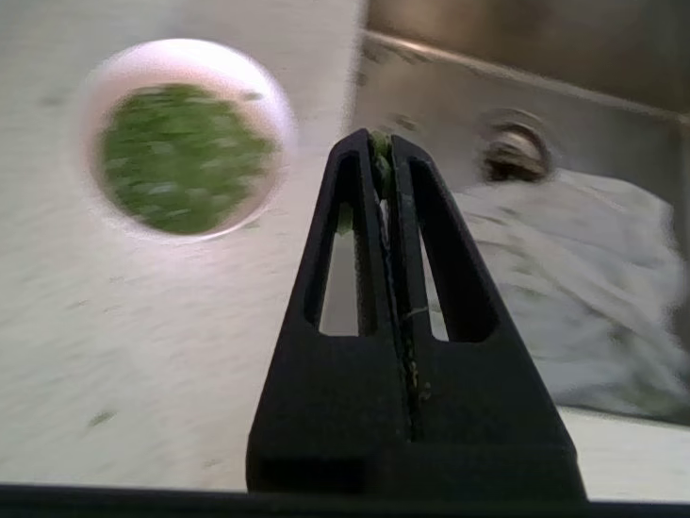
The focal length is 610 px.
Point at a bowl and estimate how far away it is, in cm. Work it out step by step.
Position in the image: (172, 61)
Endpoints: (79, 140), (295, 140)
Size in the image = 295 - 79 = 216 px
True size: about 13.2 cm
Distance = focal length * true size / size in the image = 610 * 13.2 / 216 = 37.3 cm
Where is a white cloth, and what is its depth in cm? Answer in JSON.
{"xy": [573, 236], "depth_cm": 68.3}
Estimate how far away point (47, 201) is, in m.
0.380
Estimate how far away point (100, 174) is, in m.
0.368
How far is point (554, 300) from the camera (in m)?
0.645
